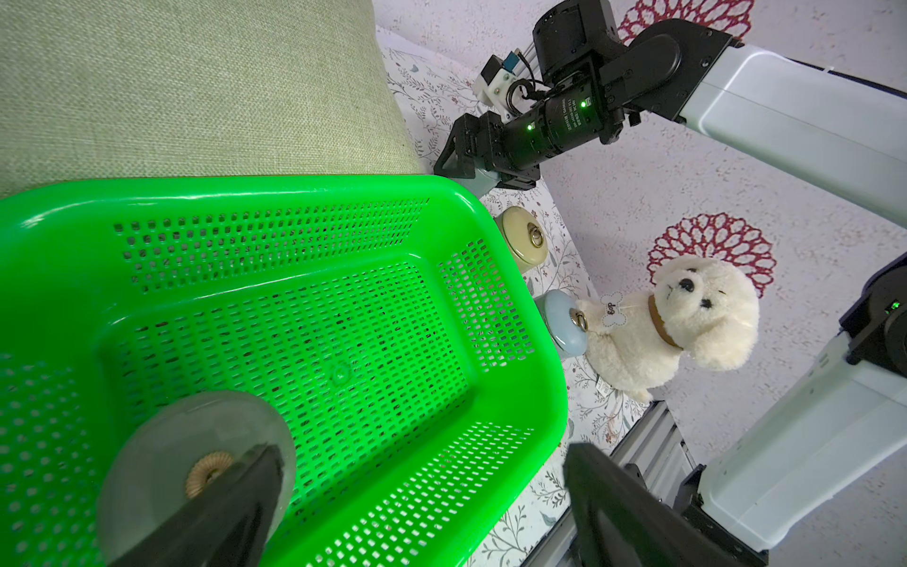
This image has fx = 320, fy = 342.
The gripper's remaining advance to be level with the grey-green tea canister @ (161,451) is 1.3 inches.
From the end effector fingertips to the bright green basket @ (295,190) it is 7.9 inches.
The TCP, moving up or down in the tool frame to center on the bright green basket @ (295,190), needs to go 1.5 inches up.
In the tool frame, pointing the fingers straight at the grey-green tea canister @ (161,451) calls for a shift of 4.8 inches to the left and 1.6 inches down.
